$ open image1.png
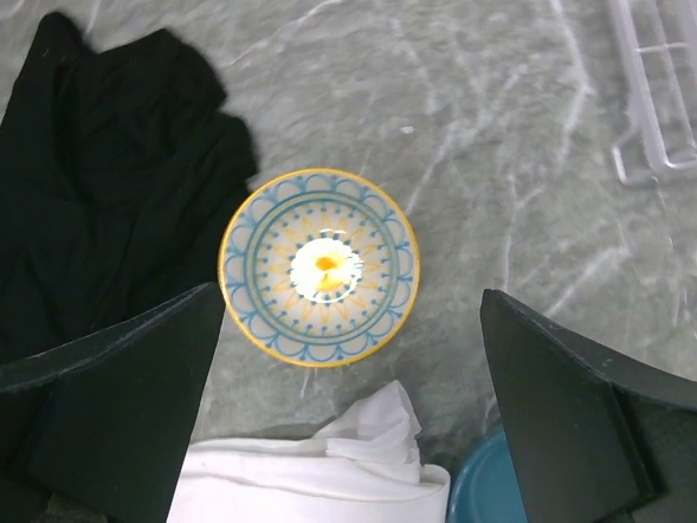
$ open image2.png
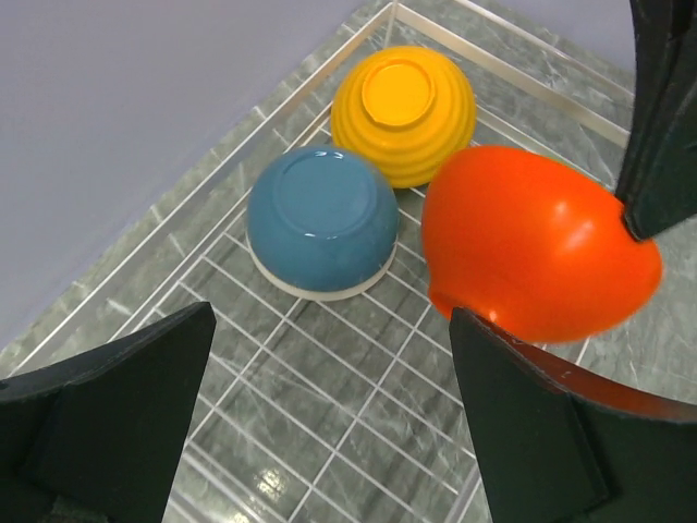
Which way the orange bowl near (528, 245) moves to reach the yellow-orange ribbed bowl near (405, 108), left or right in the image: left.
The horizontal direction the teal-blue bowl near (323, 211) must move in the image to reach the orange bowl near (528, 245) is right.
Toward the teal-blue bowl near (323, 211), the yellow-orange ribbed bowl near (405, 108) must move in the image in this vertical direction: down.
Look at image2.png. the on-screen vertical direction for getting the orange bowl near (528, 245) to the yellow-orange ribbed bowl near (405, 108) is up
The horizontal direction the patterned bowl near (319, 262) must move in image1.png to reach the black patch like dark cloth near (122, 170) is left.
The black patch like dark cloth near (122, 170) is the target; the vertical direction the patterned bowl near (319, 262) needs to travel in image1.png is up.
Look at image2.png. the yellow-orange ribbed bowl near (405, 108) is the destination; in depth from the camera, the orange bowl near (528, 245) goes farther
